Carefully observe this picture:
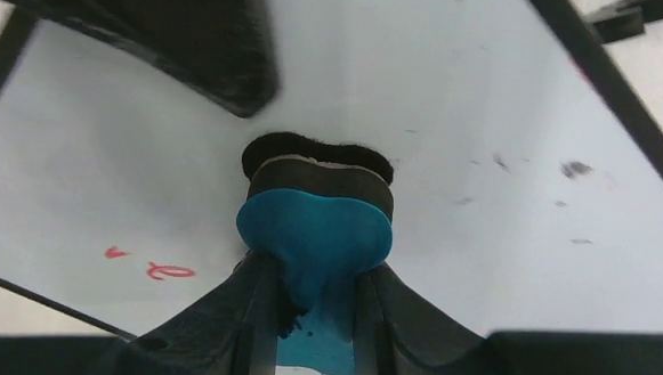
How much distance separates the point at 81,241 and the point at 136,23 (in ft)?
0.31

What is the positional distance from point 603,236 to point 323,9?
0.10 meters

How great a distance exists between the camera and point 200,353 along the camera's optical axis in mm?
69

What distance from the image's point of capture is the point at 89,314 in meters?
0.20

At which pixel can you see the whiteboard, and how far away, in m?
[438, 91], 0.108 m

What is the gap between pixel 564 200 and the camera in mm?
128

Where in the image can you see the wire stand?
(661, 2)

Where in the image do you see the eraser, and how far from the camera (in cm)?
(313, 226), 11.4 cm

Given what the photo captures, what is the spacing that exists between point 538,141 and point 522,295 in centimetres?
6.8

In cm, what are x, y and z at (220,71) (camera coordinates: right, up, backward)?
(-2.2, 2.4, -10.0)

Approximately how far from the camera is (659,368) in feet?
0.10

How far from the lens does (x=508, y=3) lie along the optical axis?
9.2 cm

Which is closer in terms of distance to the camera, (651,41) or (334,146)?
(334,146)

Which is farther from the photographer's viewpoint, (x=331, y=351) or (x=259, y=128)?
(x=331, y=351)

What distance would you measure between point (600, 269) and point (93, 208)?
0.15m

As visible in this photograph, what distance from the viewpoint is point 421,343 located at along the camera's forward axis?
0.07 meters

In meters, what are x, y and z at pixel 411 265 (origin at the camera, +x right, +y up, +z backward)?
(0.025, -0.024, -0.155)

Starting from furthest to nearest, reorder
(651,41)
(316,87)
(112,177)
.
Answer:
(651,41)
(112,177)
(316,87)

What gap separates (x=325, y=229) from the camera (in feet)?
0.38

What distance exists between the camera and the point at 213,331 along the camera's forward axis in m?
0.08
